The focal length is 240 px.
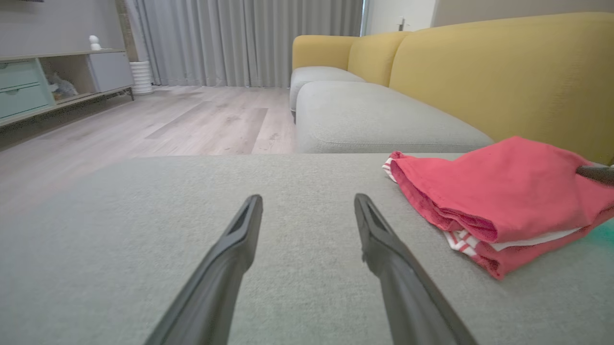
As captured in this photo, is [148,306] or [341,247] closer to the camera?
[148,306]

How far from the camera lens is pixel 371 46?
184.2 centimetres

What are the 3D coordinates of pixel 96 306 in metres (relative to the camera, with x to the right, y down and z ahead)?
(-0.155, 0.092, 0.164)

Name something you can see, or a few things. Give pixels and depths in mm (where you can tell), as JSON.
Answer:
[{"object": "garment", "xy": [504, 191], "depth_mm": 237}, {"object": "low cabinet", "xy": [29, 86]}]

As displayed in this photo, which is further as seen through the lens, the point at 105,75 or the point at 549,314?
the point at 105,75

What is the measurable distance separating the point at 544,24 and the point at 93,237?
40.85 inches

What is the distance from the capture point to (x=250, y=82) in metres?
3.418

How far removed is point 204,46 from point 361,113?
332.8cm

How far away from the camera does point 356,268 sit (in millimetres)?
196

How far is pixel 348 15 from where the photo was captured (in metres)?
3.090

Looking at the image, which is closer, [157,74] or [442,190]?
[442,190]

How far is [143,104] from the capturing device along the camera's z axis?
7.493ft

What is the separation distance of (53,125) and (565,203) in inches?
104.51

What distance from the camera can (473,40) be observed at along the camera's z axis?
81.5cm

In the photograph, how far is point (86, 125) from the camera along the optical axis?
1695mm

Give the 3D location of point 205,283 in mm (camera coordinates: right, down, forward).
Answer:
(-27, 27, 61)

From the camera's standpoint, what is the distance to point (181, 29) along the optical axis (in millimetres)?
3034

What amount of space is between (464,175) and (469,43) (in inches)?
33.69
